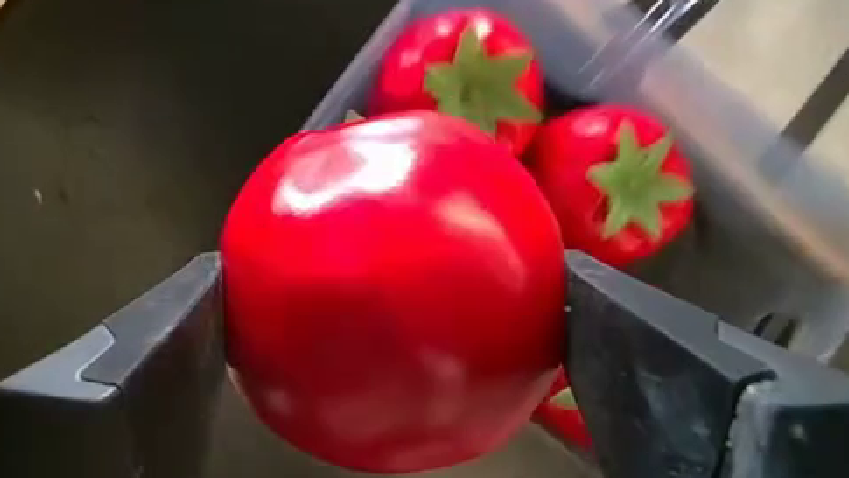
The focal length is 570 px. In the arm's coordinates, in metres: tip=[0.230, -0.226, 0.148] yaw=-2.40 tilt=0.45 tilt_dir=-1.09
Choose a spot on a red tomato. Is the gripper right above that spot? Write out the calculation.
Red tomato: at (391, 284)
Where the gripper would land: (406, 275)
Gap right in the image ~ -0.007 m
Gap up in the image ~ 0.001 m
Image right, in the arm's axes = (cos(yaw), sin(yaw)) = (cos(-2.40), sin(-2.40)) = (-0.737, -0.675)
Image up, in the arm's axes = (-sin(yaw), cos(yaw)) = (0.675, -0.737)
Move = gap right * image right + gap up * image up = -0.007 * (-0.737, -0.675) + 0.001 * (0.675, -0.737) = (0.006, 0.004) m
Goal = tip + move = (0.230, -0.226) + (0.006, 0.004) = (0.236, -0.222) m
Length of the move = sqrt(0.006**2 + 0.004**2) = 0.007 m
Lined up (within 0.02 m)? 0.007 < 0.02, so yes
